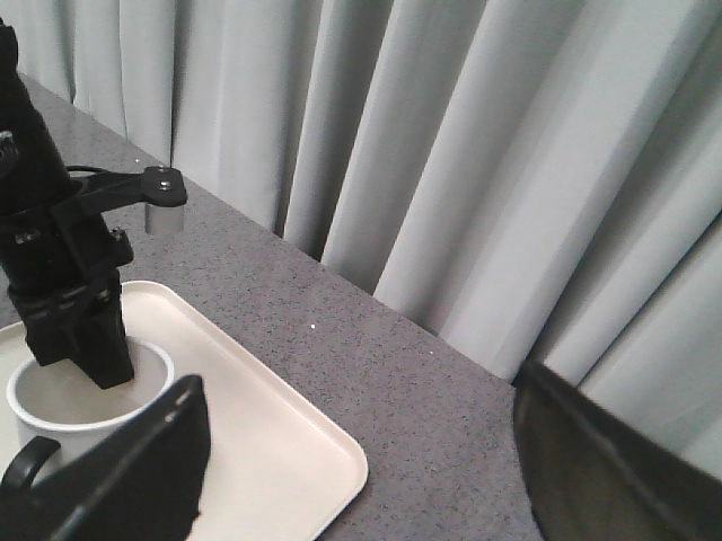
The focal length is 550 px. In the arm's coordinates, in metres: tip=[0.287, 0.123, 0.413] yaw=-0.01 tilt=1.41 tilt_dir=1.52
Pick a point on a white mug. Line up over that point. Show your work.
White mug: pixel (56, 402)
Where the gripper would land: below the image
Gap right in the image ≈ -0.159 m
Gap up in the image ≈ 0.193 m
Image right, in the arm's axes = (cos(yaw), sin(yaw)) = (cos(-0.01), sin(-0.01)) = (1.000, -0.010)
Image up, in the arm's axes = (-sin(yaw), cos(yaw)) = (0.010, 1.000)
Move = gap right × image right + gap up × image up = -0.159 × (1.000, -0.010) + 0.193 × (0.010, 1.000) = (-0.157, 0.195) m
Target = tip + move = (0.287, 0.123) + (-0.157, 0.195) = (0.130, 0.318) m
Length of the move = √((-0.157)² + 0.195²) = 0.250 m
Lined up to begin with (within 0.02 m)? 0.250 ≥ 0.02, so no
